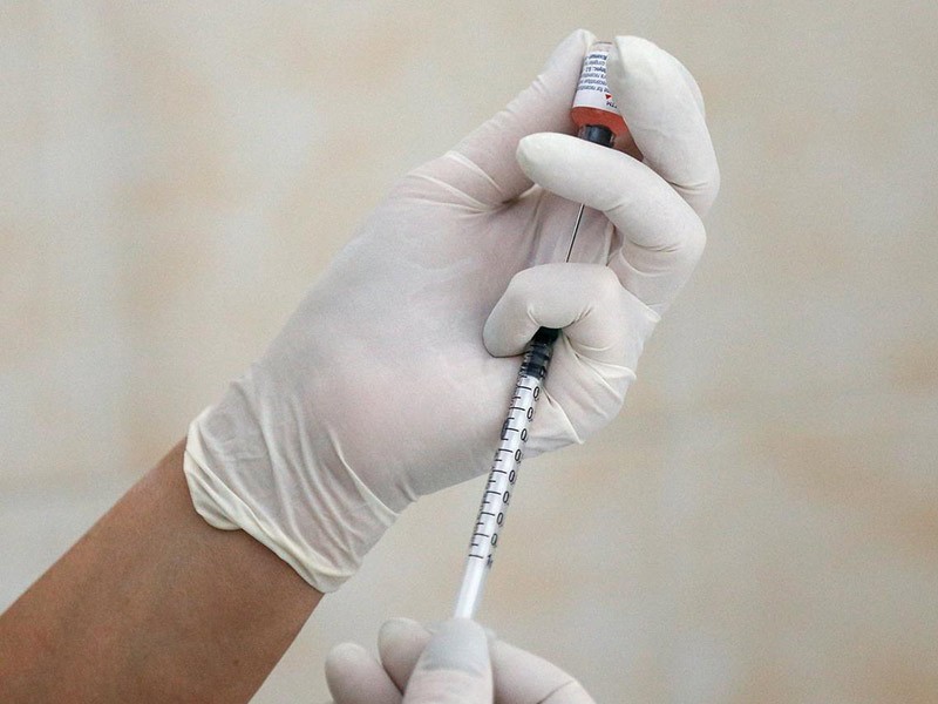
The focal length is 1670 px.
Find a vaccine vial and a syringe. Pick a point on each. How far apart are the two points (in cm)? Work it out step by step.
Vaccine vial: pixel (597, 99), depth ≈ 46.0 cm
Syringe: pixel (538, 352), depth ≈ 47.7 cm
Gap in the image plane ≈ 7.2 cm
Depth gap = 47.7 - 46.0 = 1.7 cm
Total distance = √(gap in the image plane² + depth gap²) = √(7.2² + 1.7²) = 7.4 cm
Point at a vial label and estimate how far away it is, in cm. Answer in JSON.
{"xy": [595, 81], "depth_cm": 46.2}
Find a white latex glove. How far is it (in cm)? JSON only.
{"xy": [466, 317], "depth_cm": 49.1}
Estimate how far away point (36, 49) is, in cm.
61.3
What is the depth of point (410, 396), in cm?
48.0
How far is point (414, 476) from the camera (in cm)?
48.5
